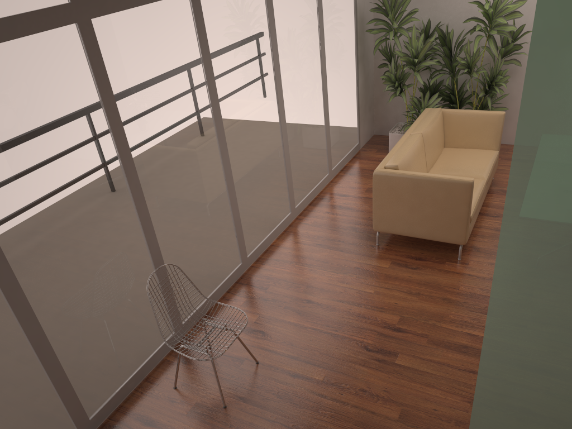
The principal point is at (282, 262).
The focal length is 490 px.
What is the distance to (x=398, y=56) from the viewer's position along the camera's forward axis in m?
6.18

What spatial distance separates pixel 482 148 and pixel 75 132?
439 cm

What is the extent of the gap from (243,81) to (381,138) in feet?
11.5

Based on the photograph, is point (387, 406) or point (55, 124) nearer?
point (55, 124)

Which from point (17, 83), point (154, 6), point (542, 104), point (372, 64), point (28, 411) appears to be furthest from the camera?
point (372, 64)

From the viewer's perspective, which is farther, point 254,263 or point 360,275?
point 254,263

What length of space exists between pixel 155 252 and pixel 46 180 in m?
1.02

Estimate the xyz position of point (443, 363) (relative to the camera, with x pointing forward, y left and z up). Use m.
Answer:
(3.52, -1.15, -0.73)

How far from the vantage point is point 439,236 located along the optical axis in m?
4.48

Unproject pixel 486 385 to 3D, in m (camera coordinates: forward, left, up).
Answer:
(2.47, -1.03, -0.62)

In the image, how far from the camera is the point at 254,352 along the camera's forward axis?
12.6 feet

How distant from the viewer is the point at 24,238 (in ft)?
8.67

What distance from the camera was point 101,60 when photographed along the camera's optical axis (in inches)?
112

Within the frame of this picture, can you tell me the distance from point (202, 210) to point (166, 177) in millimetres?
521

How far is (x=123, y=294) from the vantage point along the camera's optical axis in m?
3.37

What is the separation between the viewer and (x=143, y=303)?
357 cm

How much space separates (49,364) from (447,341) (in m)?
2.74

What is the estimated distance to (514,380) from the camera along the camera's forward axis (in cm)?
237

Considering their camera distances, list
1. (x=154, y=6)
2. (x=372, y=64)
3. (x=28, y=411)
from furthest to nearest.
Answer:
1. (x=372, y=64)
2. (x=154, y=6)
3. (x=28, y=411)

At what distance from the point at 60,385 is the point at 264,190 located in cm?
257

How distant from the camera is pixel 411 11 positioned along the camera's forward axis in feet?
18.7

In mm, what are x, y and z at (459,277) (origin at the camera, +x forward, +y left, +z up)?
(4311, -1548, -136)

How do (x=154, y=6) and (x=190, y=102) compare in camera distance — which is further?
(x=190, y=102)
